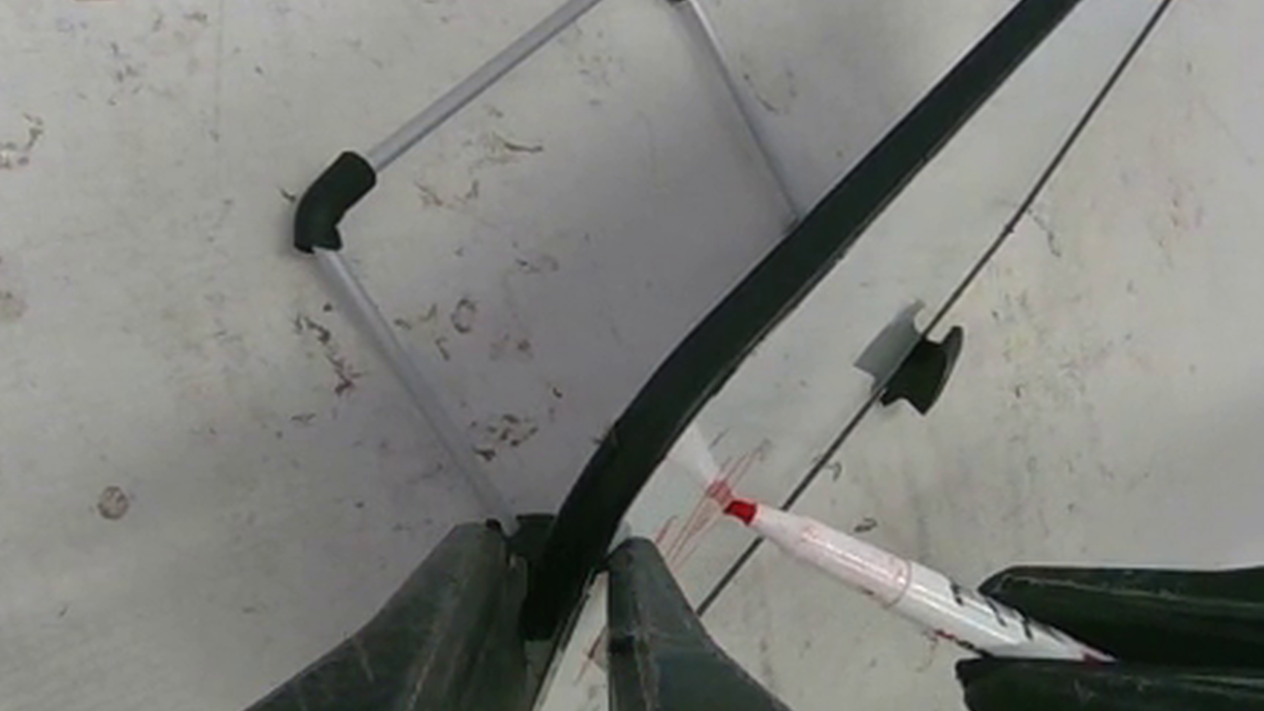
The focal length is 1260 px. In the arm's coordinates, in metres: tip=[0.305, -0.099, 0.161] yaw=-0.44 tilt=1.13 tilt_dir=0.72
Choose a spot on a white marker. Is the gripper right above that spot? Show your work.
White marker: at (895, 581)
Going straight down, the gripper lands at: (125, 542)
Offset right in the picture ≈ 0.088 m
Offset up in the picture ≈ -0.005 m
Picture right, in the arm's axes = (cos(yaw), sin(yaw)) = (cos(-0.44), sin(-0.44)) = (0.905, -0.426)
Picture up, in the arm's axes = (-sin(yaw), cos(yaw)) = (0.426, 0.905)
Move = offset right × picture right + offset up × picture up = 0.088 × (0.905, -0.426) + (-0.005) × (0.426, 0.905) = (0.078, -0.042) m
Goal = tip + move = (0.305, -0.099) + (0.078, -0.042) = (0.383, -0.141) m
Distance to move = √(0.078² + (-0.042)²) = 0.089 m
Lined up (within 0.02 m)? 0.089 ≥ 0.02, so no
